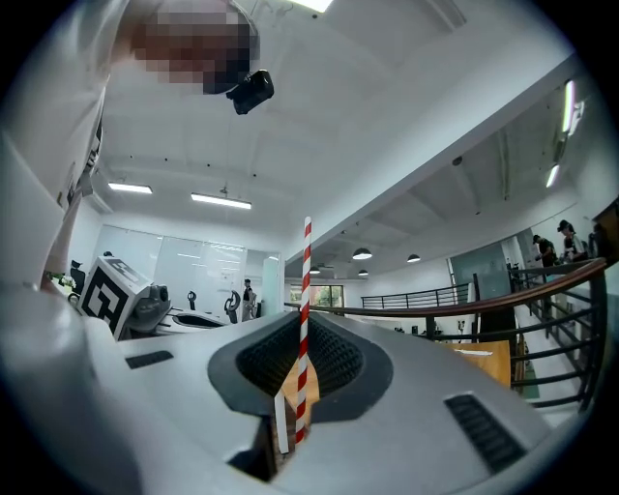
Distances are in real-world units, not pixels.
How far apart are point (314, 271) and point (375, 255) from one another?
371.4cm

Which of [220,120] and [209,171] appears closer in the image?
[220,120]

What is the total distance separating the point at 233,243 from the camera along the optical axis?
3637 millimetres

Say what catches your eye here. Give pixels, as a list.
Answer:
- red-and-white striped straw (304, 318)

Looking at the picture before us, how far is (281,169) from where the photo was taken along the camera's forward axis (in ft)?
10.02

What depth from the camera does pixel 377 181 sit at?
150.9 centimetres

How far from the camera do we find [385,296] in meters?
6.92

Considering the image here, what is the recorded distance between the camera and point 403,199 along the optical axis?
3870 mm

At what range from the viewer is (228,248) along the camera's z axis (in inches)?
139.79

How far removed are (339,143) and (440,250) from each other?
20.138ft

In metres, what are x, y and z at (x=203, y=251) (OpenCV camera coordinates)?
(-2.670, 0.203, 3.237)

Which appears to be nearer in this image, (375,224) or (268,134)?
(268,134)

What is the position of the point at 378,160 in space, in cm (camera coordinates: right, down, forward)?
(83.1, -98.9, 150.7)

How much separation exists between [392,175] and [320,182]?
5.691ft

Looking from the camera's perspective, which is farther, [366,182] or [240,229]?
[240,229]

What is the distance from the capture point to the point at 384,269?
7.10m

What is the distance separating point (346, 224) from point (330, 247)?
15.927 ft

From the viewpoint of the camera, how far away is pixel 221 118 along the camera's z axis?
5.994ft
